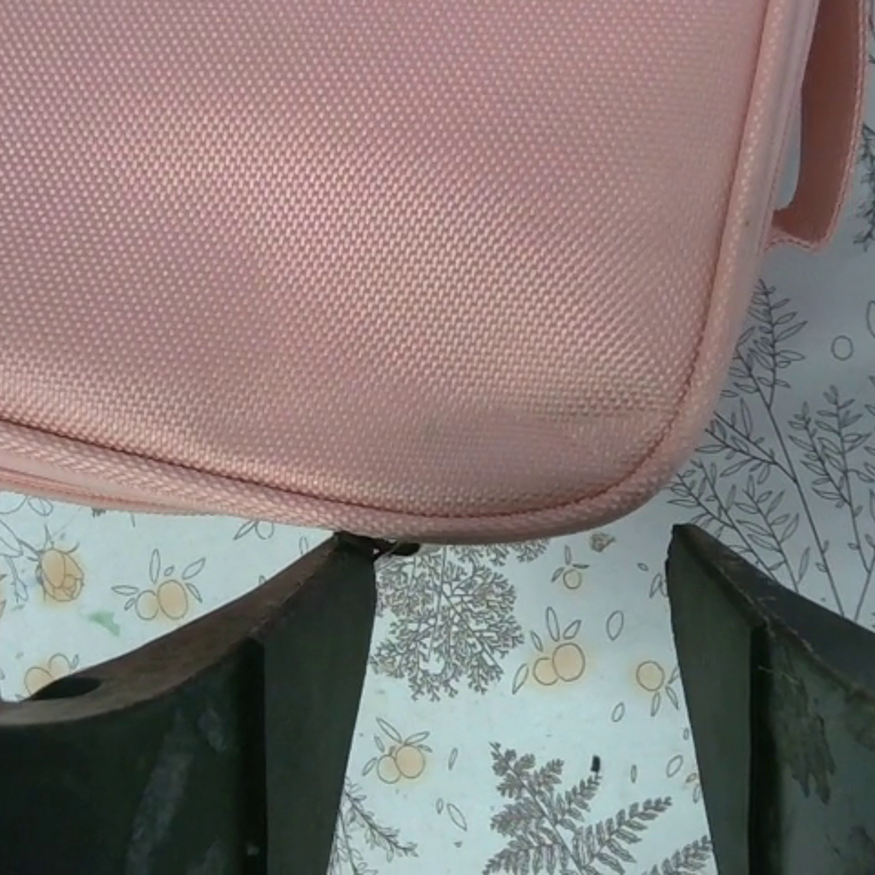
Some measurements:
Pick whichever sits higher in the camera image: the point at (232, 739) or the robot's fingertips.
the robot's fingertips
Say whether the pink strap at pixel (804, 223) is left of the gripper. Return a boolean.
false
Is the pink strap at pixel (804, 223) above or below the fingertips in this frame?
above
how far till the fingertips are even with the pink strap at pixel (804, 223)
0.087 meters
